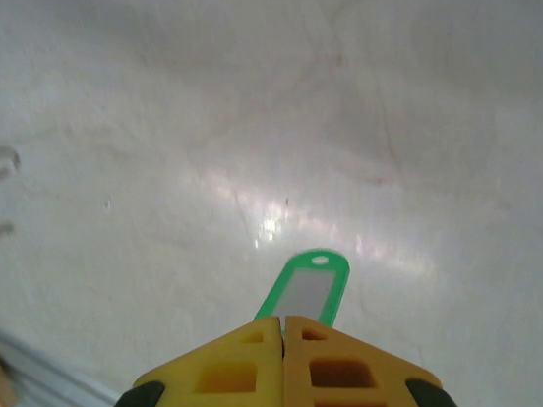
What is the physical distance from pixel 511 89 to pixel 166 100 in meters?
0.15

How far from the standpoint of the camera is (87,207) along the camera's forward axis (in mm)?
240

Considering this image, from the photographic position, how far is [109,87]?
20.2cm

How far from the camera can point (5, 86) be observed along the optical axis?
228 mm

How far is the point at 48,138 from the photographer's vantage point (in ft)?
0.76

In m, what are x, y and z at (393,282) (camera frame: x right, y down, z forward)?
(0.059, 0.038, 0.185)

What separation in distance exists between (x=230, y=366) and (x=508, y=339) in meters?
0.16

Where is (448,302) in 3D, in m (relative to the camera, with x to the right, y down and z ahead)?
(0.082, 0.046, 0.179)

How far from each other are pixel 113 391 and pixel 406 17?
0.32 m

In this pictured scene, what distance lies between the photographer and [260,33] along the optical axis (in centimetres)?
16.4

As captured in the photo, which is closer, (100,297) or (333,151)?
(333,151)

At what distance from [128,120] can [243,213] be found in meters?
0.08

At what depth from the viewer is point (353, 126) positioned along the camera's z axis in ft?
0.54

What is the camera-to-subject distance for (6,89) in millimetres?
229

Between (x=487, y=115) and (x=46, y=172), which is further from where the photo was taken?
(x=46, y=172)

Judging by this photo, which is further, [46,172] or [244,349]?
[46,172]

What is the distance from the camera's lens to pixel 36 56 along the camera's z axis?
0.694 ft
